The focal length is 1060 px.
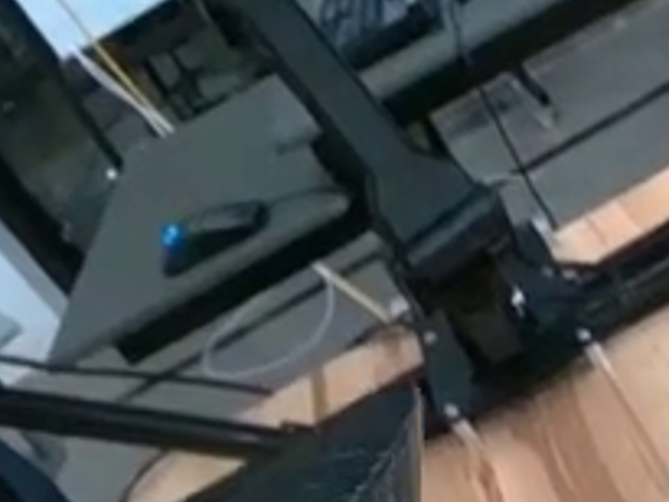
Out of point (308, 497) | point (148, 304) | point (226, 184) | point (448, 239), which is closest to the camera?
point (308, 497)

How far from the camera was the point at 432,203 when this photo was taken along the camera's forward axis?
0.700 meters

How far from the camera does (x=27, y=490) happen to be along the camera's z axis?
2.621 feet

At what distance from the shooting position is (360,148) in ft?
2.344

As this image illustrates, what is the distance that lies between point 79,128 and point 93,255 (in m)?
2.463

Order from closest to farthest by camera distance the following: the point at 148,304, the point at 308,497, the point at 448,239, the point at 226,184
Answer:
the point at 308,497 → the point at 448,239 → the point at 148,304 → the point at 226,184

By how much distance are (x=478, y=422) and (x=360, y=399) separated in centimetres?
13.2

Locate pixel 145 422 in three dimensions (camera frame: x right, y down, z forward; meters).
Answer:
(-0.127, 0.119, 0.769)

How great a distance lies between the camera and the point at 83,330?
1.173 metres

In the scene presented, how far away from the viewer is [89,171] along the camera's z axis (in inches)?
150.86

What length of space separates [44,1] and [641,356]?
122.26 inches

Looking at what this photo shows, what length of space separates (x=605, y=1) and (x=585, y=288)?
37.2cm

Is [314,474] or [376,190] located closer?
[314,474]

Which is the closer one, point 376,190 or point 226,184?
point 376,190

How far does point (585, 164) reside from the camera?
3.022 meters

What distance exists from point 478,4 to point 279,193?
11.77 inches

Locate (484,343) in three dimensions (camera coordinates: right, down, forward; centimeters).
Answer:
(10.9, 6.6, 74.6)

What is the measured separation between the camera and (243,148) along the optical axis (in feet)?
4.575

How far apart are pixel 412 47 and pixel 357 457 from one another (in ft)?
3.270

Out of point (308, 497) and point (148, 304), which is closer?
point (308, 497)

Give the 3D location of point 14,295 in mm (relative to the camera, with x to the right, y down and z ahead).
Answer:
(-1044, 148, 3775)

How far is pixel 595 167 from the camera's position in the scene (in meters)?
2.964

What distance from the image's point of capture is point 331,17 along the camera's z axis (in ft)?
3.907
